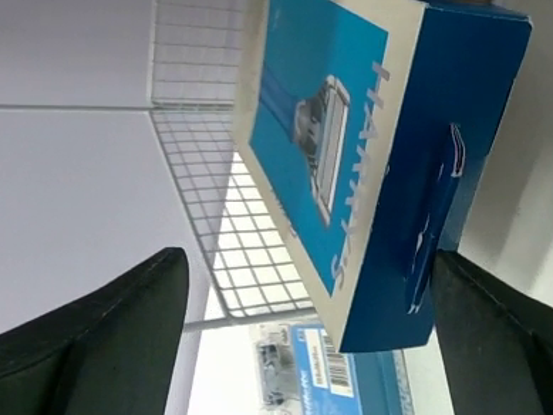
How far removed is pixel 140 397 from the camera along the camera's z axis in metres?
0.115

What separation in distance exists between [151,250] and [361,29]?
38.7cm

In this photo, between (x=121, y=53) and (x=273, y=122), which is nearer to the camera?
(x=273, y=122)

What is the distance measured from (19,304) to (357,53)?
429 millimetres

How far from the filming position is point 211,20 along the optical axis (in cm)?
36.5

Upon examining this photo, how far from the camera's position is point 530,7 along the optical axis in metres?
0.184

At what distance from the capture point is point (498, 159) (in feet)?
0.667

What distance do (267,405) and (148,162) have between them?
0.206 metres

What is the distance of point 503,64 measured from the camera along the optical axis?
0.132 m

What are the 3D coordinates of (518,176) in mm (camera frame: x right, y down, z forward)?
(87, -11, 195)

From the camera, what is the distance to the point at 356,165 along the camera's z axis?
0.164 m

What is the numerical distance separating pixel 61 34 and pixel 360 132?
0.909 feet

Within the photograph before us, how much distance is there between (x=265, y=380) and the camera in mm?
411

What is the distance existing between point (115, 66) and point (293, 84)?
0.697 feet

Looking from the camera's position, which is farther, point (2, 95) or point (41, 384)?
point (2, 95)

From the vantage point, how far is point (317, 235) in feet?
0.639

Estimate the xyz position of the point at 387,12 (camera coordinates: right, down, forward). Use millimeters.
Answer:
(29, -52, 144)

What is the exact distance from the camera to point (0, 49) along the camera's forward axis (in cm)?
36.0

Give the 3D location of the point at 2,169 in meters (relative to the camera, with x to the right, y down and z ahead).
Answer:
(-0.196, -0.027, 0.409)

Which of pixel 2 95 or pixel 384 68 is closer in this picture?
pixel 384 68

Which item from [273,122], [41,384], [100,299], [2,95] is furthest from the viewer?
[2,95]

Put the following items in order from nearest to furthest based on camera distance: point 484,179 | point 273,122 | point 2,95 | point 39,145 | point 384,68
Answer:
point 384,68 < point 484,179 < point 273,122 < point 2,95 < point 39,145

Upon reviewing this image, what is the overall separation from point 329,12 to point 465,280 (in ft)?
0.359
